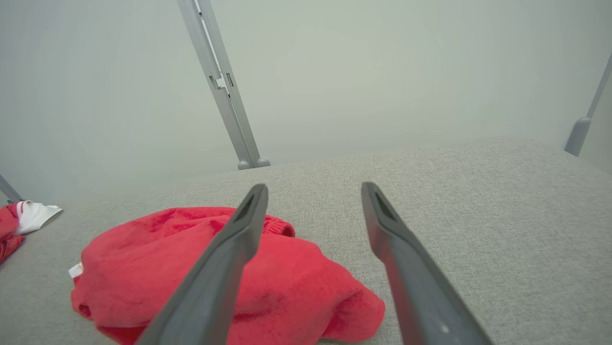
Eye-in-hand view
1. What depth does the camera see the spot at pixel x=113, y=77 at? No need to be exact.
Approx. 26 inches
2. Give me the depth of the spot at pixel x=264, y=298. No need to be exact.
Approx. 6 inches
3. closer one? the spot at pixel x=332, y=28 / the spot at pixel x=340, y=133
The spot at pixel x=332, y=28
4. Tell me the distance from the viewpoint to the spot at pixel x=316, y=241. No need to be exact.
Approx. 10 inches
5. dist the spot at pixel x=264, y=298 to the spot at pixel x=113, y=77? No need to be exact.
Approx. 32 inches
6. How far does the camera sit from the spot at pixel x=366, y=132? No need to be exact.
Approx. 27 inches
